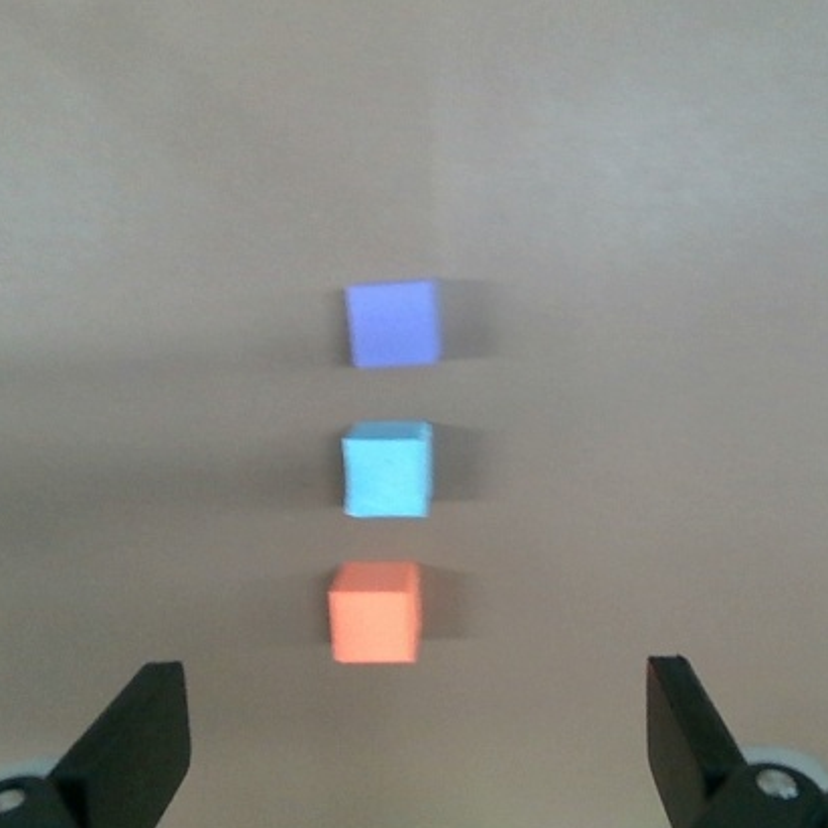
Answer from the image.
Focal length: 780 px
- How deep is the blue block at (386, 453) relative to the fingertips, in the gripper's pointing direction? No need to be exact. Don't use digits.
- forty-three centimetres
- The blue block at (386, 453) sideways from the fingers: how far? No need to be exact. Don't use digits.
- left by five centimetres
